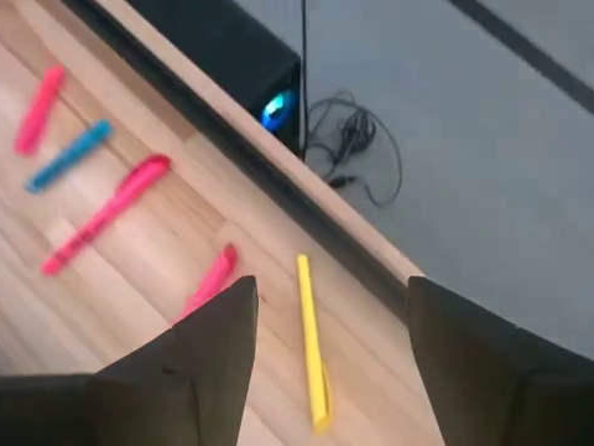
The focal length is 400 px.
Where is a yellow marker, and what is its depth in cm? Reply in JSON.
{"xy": [316, 369], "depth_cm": 30.7}
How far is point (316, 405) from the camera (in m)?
0.302
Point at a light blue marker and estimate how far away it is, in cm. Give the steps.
Location: (93, 136)
Opposite edges: (29, 191), (109, 123)
Apparent span = √((109 − 29)² + (191 − 123)²) = 105 px
Physical span ≈ 8.9 cm
Depth = focal length × physical span ÷ apparent span = 400 × 8.9 ÷ 105 = 33.9 cm
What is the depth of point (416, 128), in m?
1.223
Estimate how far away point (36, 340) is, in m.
0.318
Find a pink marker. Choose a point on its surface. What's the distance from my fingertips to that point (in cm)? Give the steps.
Where the fingertips would meet: at (335, 294), depth ≈ 10.9 cm
Pink marker: at (35, 119), depth ≈ 34.8 cm
Ahead = object depth − fingertip depth = 34.8 − 10.9 = 23.9 cm
Right of the fingertips ≈ -24.0 cm
Down from the fingertips ≈ -11.2 cm
Distance = √(ahead² + right² + down²) = √(23.9² + (-24.0)² + (-11.2)²) = 35.7 cm
